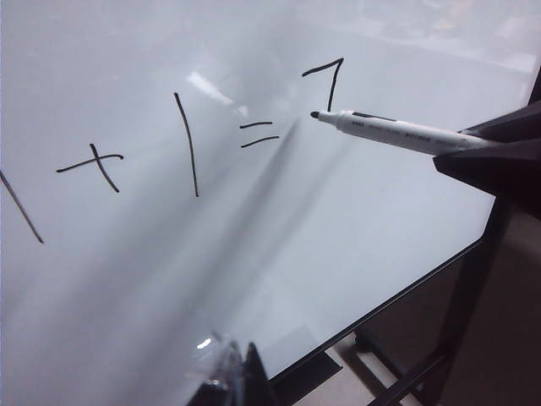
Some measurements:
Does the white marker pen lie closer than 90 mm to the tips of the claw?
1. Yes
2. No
2
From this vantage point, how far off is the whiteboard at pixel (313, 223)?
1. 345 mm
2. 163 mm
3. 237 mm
1
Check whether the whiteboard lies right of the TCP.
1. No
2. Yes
2
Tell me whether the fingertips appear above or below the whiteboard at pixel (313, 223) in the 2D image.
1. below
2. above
1
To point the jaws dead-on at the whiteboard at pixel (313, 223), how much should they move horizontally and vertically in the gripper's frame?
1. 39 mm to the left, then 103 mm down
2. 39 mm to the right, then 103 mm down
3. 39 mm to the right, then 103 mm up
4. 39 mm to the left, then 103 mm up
2
